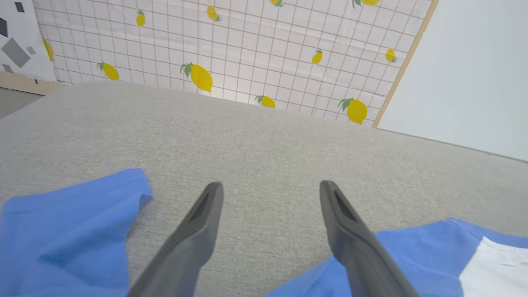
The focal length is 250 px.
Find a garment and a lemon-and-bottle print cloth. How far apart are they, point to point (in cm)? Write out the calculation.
Garment: at (54, 286), depth ~ 13.6 cm
Lemon-and-bottle print cloth: at (304, 56), depth ~ 81.1 cm
Gap in the image plane ~ 51.7 cm
Depth gap = 81.1 - 13.6 = 67.5 cm
Total distance = sqrt(gap in the image plane**2 + depth gap**2) = sqrt(51.7**2 + 67.5**2) = 85.0 cm
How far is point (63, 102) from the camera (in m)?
0.323
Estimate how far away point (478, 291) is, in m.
0.193
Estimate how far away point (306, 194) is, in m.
0.245
